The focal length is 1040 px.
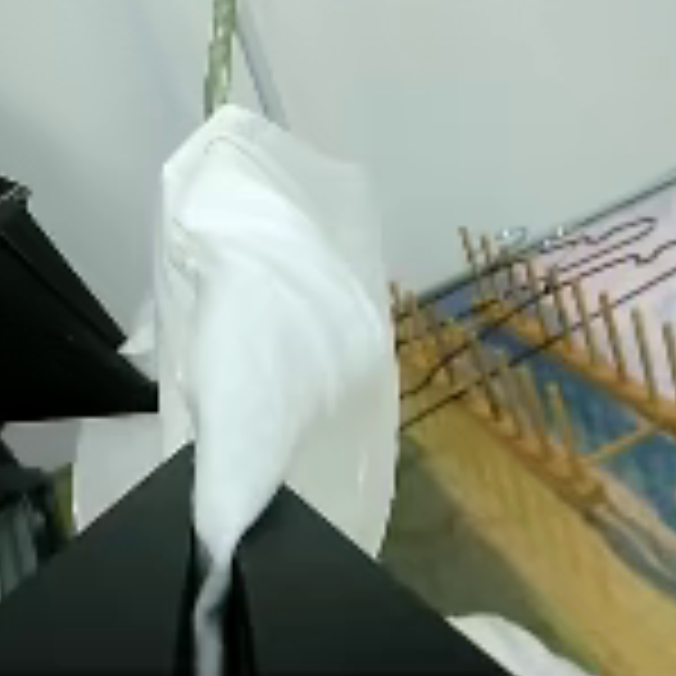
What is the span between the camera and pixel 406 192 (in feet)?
4.056

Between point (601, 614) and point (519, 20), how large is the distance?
2.337 feet

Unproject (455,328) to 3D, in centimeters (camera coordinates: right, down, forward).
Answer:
(12.4, -1.0, 113.4)

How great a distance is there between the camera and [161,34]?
3.480ft

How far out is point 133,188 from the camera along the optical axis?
1112 millimetres

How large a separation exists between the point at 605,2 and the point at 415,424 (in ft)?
1.841

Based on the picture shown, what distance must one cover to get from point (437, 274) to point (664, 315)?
305 mm

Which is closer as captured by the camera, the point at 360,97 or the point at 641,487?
the point at 641,487

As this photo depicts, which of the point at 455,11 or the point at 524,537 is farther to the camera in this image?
the point at 455,11

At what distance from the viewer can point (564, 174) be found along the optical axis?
4.247 feet

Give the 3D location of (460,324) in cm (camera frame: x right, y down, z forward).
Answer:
(13.1, -1.5, 115.0)

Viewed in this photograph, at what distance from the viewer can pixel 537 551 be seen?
819 millimetres

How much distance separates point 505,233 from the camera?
4.244 ft

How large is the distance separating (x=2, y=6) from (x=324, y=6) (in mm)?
336

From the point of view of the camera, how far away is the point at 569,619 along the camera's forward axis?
75.1 cm

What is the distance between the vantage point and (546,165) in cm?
128.2

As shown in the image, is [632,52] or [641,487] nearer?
[641,487]

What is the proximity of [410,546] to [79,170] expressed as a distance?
0.530 m

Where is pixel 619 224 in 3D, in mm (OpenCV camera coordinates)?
(322, -131, 1259)

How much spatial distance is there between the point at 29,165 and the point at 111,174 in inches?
3.42

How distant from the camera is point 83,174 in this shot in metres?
1.087
